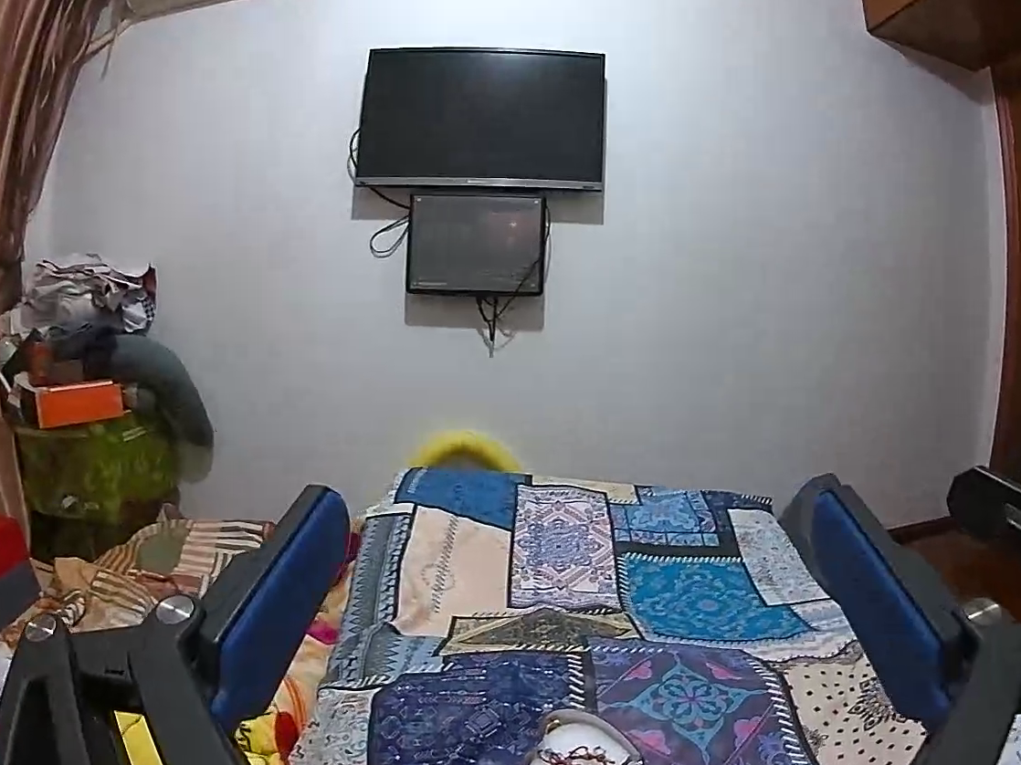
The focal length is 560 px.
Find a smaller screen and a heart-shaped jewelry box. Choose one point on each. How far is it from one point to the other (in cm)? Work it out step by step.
Smaller screen: pixel (478, 245), depth ≈ 155.4 cm
Heart-shaped jewelry box: pixel (580, 759), depth ≈ 36.3 cm
Offset across the image ≈ 66.2 cm
Depth offset = 155.4 - 36.3 = 119.1 cm
Total distance = √(offset across the image² + depth offset²) = √(66.2² + 119.1²) = 136.3 cm
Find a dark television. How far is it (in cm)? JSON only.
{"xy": [481, 119], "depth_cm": 153.7}
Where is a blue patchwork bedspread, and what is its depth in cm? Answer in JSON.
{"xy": [669, 593], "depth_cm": 79.9}
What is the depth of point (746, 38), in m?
1.698
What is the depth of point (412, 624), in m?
0.621
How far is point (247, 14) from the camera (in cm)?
145.6
